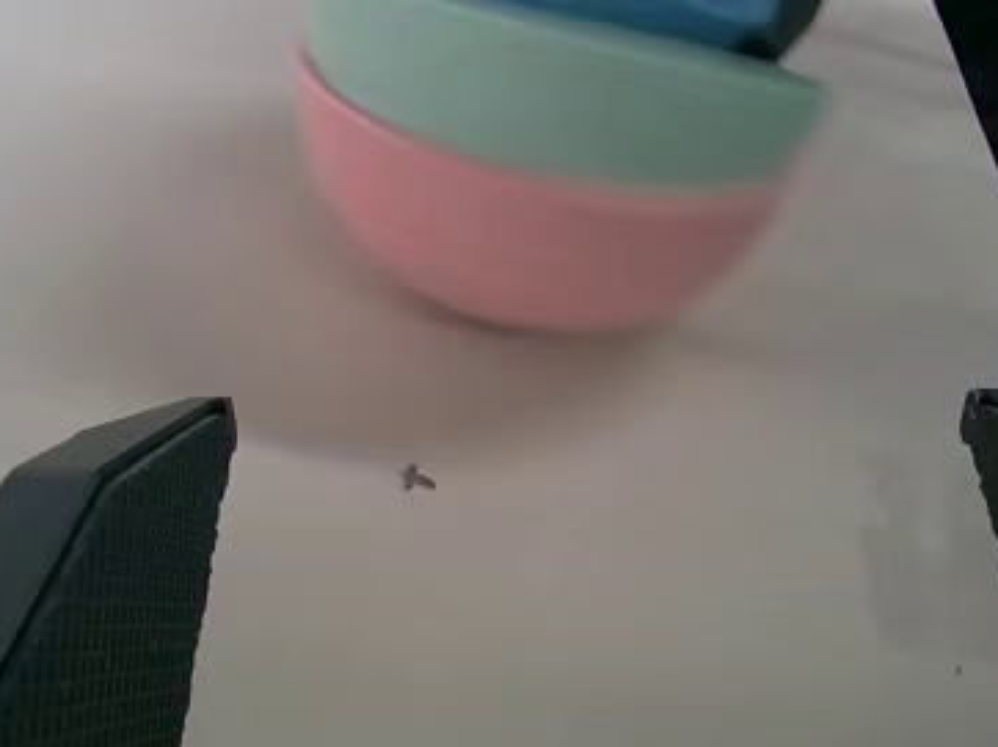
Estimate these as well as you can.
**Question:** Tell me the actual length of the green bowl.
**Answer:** 11.6 cm end to end.

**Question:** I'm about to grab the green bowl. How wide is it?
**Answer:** Looks like 3.3 cm.

